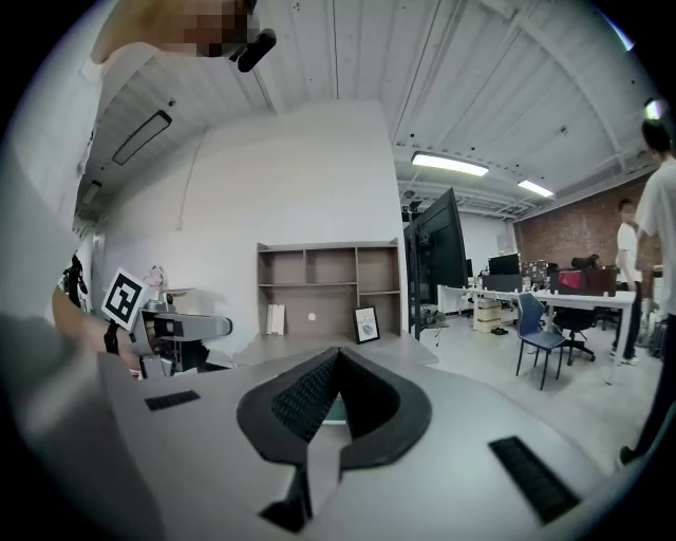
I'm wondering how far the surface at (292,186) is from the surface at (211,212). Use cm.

75.4 cm.

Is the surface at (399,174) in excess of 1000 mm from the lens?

Yep.

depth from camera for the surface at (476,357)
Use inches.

60.0 in.

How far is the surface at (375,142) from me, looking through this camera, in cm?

111.9 cm.

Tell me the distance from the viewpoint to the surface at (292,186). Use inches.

43.5 in.

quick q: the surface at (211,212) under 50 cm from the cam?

Nope.

